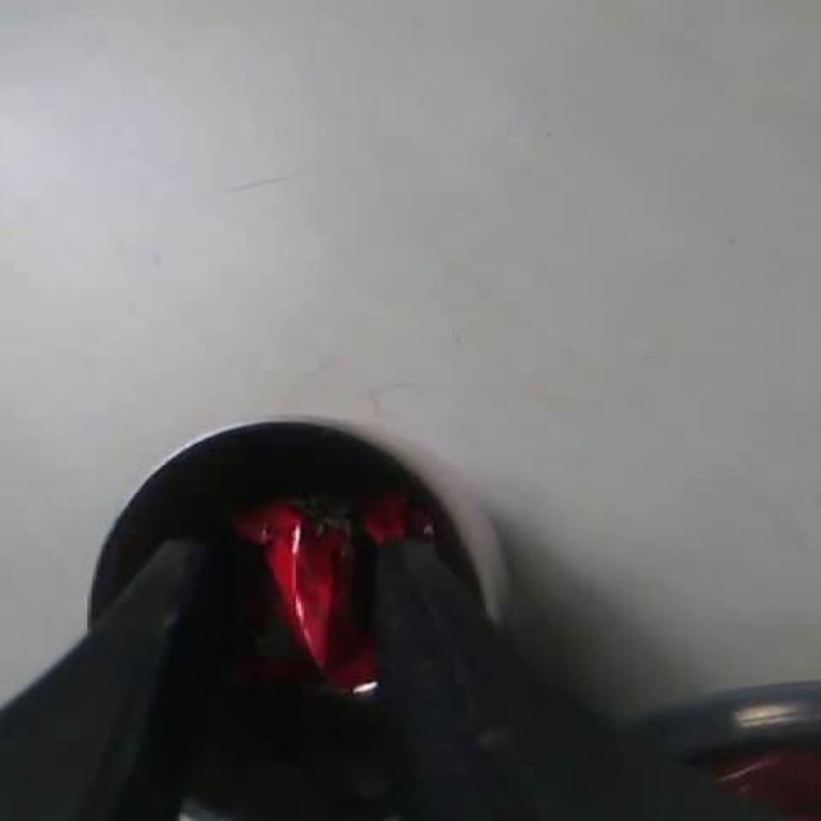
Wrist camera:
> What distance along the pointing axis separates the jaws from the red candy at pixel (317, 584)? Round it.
3 centimetres.
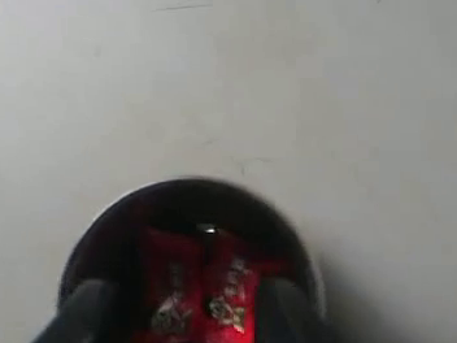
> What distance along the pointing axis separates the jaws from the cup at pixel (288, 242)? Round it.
5 centimetres.
